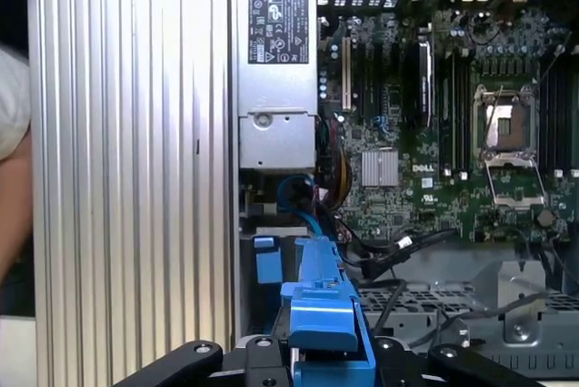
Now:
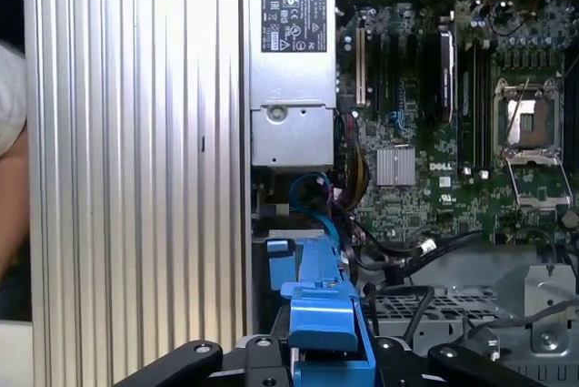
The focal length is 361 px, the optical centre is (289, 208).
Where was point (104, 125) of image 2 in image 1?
[103, 128]
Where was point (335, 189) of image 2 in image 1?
[321, 190]
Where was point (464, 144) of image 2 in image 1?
[445, 147]
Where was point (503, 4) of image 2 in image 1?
[481, 14]
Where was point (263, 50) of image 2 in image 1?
[249, 62]
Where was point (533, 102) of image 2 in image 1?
[510, 107]
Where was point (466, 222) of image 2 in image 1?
[447, 221]
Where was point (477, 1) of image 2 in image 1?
[457, 12]
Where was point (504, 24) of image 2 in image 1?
[482, 33]
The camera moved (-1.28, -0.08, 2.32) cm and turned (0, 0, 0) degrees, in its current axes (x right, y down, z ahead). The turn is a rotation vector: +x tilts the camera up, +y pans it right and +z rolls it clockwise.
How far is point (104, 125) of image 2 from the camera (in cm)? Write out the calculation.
In image 1: (103, 128)
Lens distortion: small
Without the rotation = (103, 128) rotated by (0, 0, 0) degrees = (103, 128)
Disparity in y = 128 - 125 = 3 px, too small to triangulate
Depth ≈ 44.3 cm
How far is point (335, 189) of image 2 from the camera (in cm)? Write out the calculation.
In image 1: (321, 190)
Lens distortion: small
Without the rotation = (321, 190) rotated by (0, 0, 0) degrees = (321, 190)
Disparity in x = 321 - 335 = -14 px
Pixels from centre = 321 - 289 = 32 px
Depth = (focal length · move right - pixels from centre · move ahead) / disparity = (361 · (-1.28) - 32 · 2.32) / (-14) = (-462.08 - 74.24) / (-14) = -536.32 / (-14) = 38.3 cm
